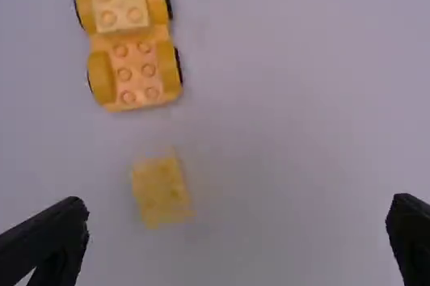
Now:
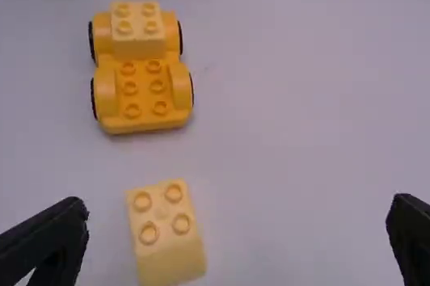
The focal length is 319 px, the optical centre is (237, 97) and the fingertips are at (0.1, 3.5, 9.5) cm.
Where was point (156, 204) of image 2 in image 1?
[153, 182]
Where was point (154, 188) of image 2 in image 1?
[151, 170]
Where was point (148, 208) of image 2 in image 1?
[147, 184]
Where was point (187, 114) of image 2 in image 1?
[177, 96]
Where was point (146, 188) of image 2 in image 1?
[145, 170]
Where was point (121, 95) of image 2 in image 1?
[116, 81]
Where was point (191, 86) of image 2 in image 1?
[177, 67]
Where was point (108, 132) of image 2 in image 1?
[111, 110]
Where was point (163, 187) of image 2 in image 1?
[158, 167]
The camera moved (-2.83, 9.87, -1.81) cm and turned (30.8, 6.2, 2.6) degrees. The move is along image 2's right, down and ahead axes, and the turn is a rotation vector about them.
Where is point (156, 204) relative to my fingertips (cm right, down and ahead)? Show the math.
Match in image 1: (153, 182)
Lens distortion: small
Without the rotation = (153, 182) rotated by (-30.8, -6.2, -2.6) degrees = (82, 443)
Disparity in y = 443 - 204 = 239 px
Pixels from centre = 443 - 97 = 346 px
Depth = (focal length × move down - pixels from centre × move ahead) / disparity = (319 × 9.87 - 346 × (-1.81)) / 239 = (3148.53 - (-626.26)) / 239 = 3774.79 / 239 = 15.8 cm
Right of the camera = (x - centre x) × depth / focal length = (156 - 237) × 15.8 / 319 = -4.0 cm
Down from the camera = (y - centre y) × depth / focal length = (204 - 97) × 15.8 / 319 = 5.3 cm
From the fingertips = (right, down, depth) - fingertips = (-4.0, 5.3, 15.8) - (0.1, 3.5, 9.5) = (-4.1, 1.8, 6.3) cm
Between the fingers? no
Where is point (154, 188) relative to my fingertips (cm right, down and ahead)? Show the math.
Match in image 1: (151, 170)
Lens distortion: small
Without the rotation = (151, 170) rotated by (-30.8, -6.2, -2.6) degrees = (82, 419)
Disparity in y = 419 - 188 = 231 px
Pixels from centre = 419 - 97 = 322 px
Depth = (focal length × move down - pixels from centre × move ahead) / disparity = (319 × 9.87 - 322 × (-1.81)) / 231 = (3148.53 - (-582.82)) / 231 = 3731.35 / 231 = 16.2 cm
Right of the camera = (x - centre x) × depth / focal length = (154 - 237) × 16.2 / 319 = -4.2 cm
Down from the camera = (y - centre y) × depth / focal length = (188 - 97) × 16.2 / 319 = 4.6 cm
From the fingertips = (right, down, depth) - fingertips = (-4.2, 4.6, 16.2) - (0.1, 3.5, 9.5) = (-4.3, 1.1, 6.7) cm
Between the fingers? no
